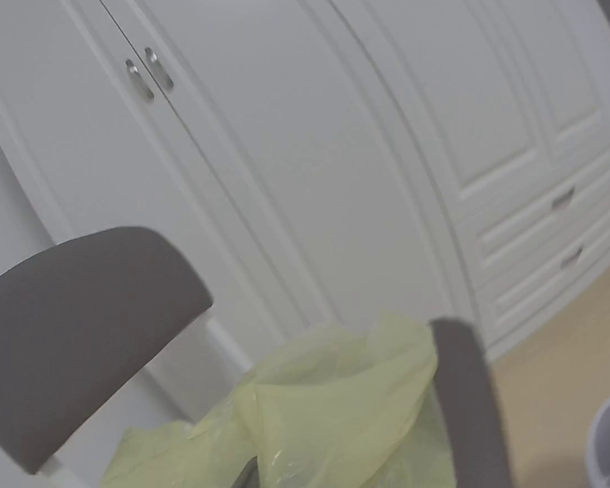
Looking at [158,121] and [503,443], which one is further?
[158,121]

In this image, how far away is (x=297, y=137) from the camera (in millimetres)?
582

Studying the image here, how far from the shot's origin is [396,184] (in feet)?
2.039

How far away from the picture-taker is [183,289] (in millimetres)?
438

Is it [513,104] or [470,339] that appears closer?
[470,339]

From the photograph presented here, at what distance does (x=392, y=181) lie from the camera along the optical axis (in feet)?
2.031

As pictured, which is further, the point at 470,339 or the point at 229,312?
the point at 229,312

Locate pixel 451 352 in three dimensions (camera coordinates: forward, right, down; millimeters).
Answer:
(306, 176, 120)

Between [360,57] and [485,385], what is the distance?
0.629 meters

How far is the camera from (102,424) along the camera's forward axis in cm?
54.5

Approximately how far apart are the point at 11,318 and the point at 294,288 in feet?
1.652

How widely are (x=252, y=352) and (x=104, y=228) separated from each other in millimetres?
436

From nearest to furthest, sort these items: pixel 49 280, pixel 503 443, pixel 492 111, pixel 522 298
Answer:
1. pixel 503 443
2. pixel 49 280
3. pixel 492 111
4. pixel 522 298

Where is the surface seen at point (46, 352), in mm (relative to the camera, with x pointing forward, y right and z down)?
(230, -286, 105)

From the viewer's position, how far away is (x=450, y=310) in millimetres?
679

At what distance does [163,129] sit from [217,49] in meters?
0.198

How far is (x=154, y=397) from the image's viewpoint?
2.322ft

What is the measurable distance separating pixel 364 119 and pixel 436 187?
0.215 metres

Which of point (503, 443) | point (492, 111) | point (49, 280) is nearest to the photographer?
point (503, 443)

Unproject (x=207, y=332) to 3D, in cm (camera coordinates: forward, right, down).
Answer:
(47.5, -17.2, 15.3)

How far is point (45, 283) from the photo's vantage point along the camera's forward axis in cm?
27.2

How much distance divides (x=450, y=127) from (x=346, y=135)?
24.8 centimetres

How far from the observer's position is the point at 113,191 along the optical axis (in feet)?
1.774
